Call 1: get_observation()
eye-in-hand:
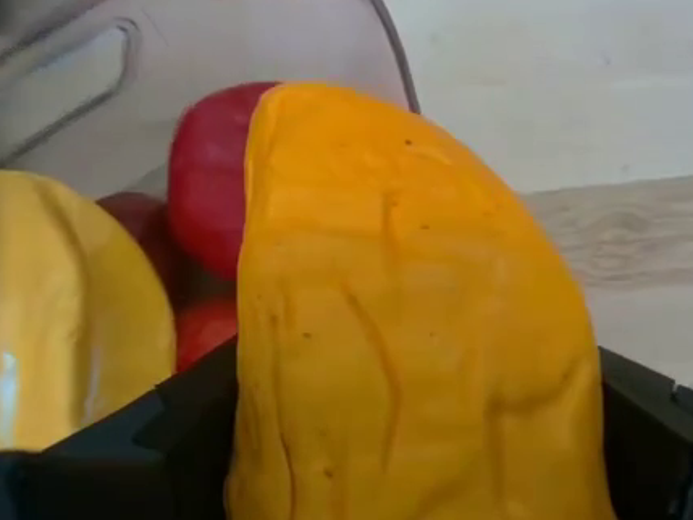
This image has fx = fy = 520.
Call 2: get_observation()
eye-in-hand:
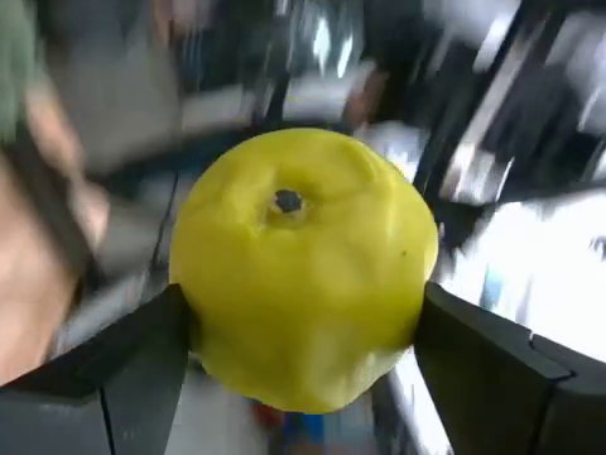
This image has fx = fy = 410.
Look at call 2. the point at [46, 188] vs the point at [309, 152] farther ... the point at [46, 188]
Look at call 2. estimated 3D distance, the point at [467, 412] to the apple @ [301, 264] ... 4 cm
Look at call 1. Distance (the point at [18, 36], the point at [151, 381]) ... 15 cm
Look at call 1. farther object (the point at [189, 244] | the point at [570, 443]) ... the point at [189, 244]
